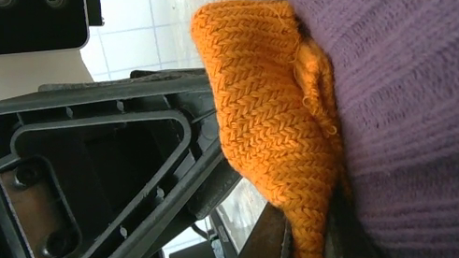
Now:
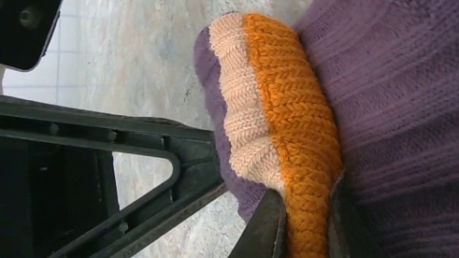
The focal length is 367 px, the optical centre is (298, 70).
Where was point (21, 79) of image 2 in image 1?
[121, 24]
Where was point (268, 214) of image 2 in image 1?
on the gripper
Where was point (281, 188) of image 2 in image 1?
moved
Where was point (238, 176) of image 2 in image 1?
moved
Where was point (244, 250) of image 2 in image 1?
on the gripper
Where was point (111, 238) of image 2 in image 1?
moved
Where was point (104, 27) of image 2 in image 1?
out of view
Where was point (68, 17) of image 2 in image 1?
out of view
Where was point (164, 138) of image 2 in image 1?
moved
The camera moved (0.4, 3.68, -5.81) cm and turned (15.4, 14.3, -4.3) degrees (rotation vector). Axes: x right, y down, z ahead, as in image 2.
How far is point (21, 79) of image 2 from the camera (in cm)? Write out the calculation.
In image 1: (121, 24)
Lens distortion: too large to triangulate
Estimated depth ≈ 62.2 cm
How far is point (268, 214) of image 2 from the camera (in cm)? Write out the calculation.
In image 1: it moves with the camera, so can't triangulate
Estimated depth ≈ 7.5 cm
